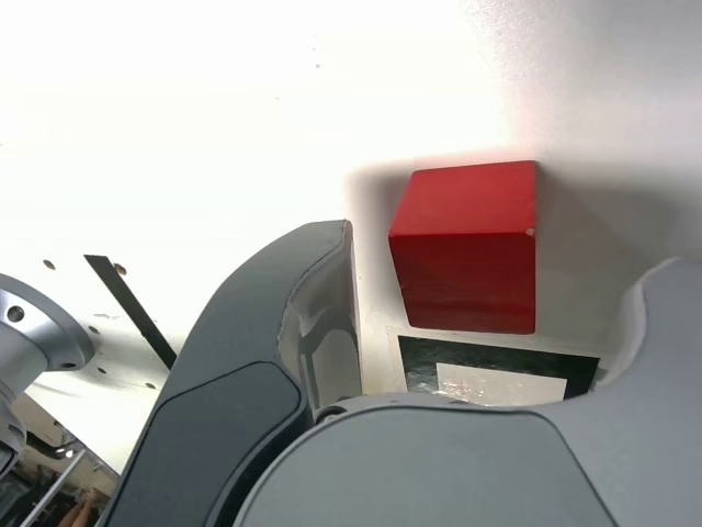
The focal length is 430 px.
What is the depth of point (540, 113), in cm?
12.7
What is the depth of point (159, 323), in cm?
28.6
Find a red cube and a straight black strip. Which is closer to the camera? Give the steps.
Red cube: pixel (464, 225), depth: about 11.5 cm
Straight black strip: pixel (101, 264), depth: about 25.9 cm
Depths: 11.5 < 25.9
Answer: red cube
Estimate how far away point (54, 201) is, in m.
0.234
